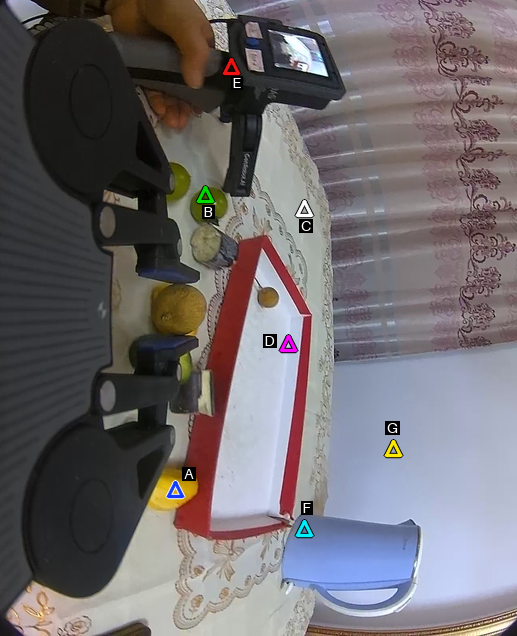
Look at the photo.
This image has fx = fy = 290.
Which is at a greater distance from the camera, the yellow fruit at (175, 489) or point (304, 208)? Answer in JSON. {"result": "point (304, 208)"}
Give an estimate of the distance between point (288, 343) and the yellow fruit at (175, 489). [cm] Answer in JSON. {"result_cm": 29.8}
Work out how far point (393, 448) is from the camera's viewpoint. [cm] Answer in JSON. {"result_cm": 104.2}
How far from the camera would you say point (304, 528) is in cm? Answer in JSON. {"result_cm": 39.9}
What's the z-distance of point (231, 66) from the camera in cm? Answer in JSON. {"result_cm": 15.3}
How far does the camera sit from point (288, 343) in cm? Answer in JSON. {"result_cm": 44.3}
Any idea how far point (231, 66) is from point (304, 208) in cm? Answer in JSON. {"result_cm": 48.4}
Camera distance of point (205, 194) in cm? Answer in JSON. {"result_cm": 25.2}
